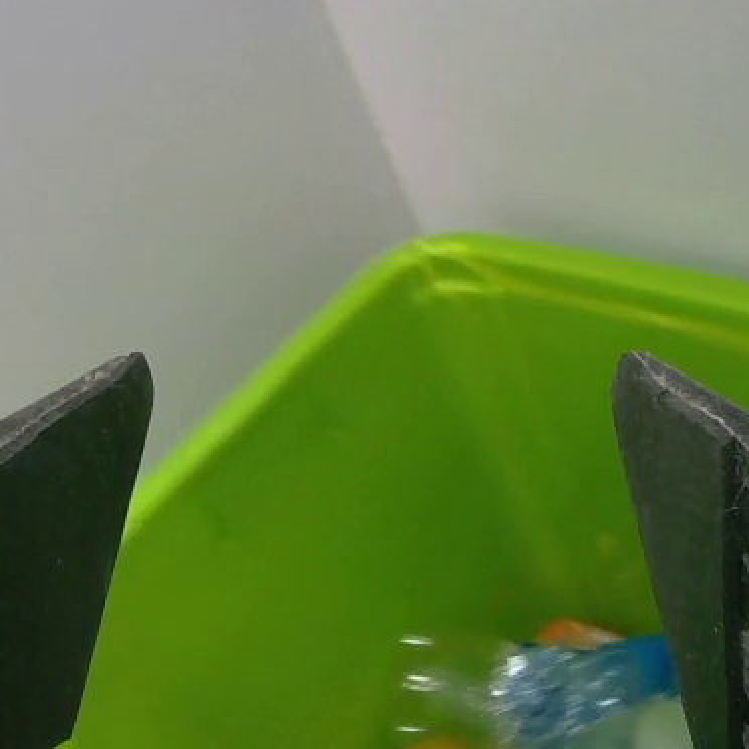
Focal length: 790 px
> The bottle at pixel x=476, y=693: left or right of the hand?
right
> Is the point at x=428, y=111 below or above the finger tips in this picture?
above
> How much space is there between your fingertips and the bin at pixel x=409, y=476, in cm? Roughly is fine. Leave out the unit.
31
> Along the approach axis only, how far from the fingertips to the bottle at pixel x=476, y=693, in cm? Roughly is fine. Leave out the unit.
2
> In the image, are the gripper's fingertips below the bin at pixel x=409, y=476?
no
